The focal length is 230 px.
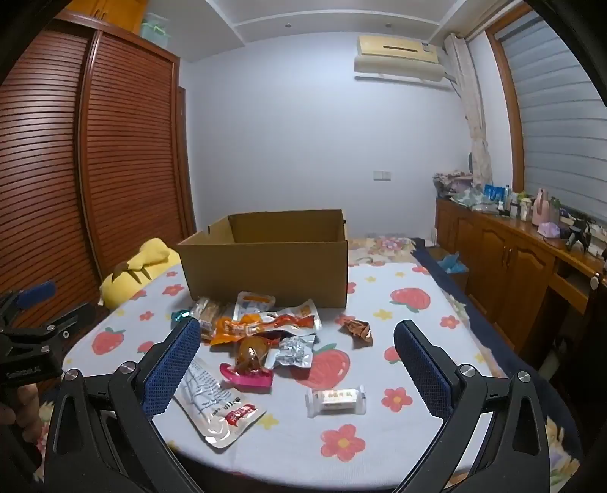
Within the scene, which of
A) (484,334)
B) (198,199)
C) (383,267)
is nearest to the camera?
(383,267)

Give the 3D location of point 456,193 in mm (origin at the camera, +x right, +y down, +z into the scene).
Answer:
(1412, -508, 1676)

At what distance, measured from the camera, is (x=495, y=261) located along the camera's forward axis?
1090 mm

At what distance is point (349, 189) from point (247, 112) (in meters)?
1.26

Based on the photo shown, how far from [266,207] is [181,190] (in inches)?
42.10

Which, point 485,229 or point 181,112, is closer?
point 485,229

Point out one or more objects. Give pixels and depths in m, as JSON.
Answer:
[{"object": "small white bar", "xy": [336, 398], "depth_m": 0.208}, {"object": "orange packet", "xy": [243, 326], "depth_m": 0.324}, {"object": "brown wrapper", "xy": [359, 330], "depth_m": 0.308}]

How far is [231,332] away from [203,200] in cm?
232.0

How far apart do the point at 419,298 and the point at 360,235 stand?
6.362 feet

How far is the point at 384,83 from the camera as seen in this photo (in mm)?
1691

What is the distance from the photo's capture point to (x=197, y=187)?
2.30 m

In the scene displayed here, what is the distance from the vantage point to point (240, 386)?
24.4cm

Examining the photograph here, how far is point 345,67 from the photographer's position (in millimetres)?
1687

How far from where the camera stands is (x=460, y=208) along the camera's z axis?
5.037ft

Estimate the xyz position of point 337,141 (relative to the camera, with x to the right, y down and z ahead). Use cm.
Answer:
(37.1, -101.1, 197.3)

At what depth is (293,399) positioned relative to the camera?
22.6 cm

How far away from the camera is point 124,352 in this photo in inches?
11.08
